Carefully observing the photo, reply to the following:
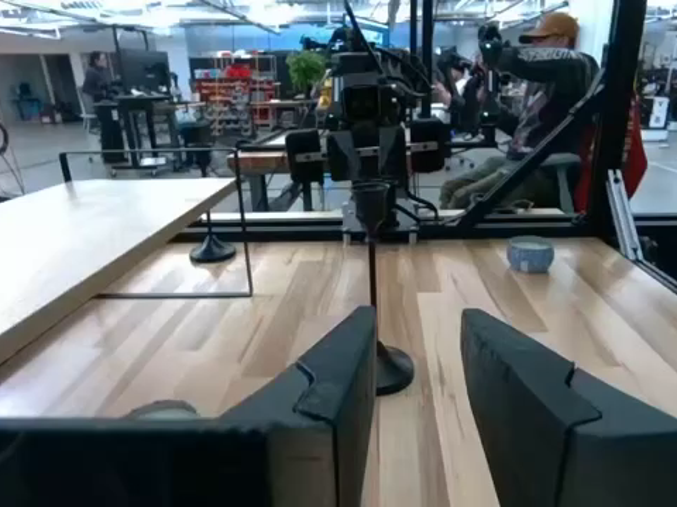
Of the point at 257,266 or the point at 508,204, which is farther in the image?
the point at 508,204

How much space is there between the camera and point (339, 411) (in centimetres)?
6.2

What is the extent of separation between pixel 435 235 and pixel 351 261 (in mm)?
150

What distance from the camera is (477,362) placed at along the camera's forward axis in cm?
9.2

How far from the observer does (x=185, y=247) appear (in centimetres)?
67.6

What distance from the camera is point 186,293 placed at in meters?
0.53

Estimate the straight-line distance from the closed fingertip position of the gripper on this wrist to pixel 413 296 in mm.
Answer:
395

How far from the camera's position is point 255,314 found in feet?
1.57

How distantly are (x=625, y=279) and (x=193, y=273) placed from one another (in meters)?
0.52

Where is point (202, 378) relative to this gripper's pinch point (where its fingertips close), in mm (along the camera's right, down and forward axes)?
(-131, 83, 277)

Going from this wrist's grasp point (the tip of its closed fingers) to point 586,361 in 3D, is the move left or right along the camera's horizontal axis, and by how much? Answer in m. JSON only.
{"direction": "right", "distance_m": 0.191}

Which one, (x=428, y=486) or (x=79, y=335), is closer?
(x=428, y=486)

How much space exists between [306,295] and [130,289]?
21.2cm

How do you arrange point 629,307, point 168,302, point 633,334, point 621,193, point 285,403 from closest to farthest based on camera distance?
point 285,403 < point 633,334 < point 629,307 < point 168,302 < point 621,193

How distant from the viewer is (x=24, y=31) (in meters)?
3.67

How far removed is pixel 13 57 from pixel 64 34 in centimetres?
39.6

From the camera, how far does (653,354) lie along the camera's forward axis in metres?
0.37

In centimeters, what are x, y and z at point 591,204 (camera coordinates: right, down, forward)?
(40.5, -7.8, 69.6)

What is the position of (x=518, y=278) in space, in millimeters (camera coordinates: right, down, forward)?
(213, 29, 523)

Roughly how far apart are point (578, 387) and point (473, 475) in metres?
0.25

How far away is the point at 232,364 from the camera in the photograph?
15.81 inches

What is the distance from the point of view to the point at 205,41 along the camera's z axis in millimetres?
3570

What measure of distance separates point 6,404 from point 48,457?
42.0 cm

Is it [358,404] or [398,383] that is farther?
[398,383]

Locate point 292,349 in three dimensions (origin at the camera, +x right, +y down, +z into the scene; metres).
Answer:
(-0.040, 0.087, 0.416)

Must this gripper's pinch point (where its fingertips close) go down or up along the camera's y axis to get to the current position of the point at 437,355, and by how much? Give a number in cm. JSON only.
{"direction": "down", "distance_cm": 6.9}

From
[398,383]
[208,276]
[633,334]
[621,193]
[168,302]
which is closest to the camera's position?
[398,383]
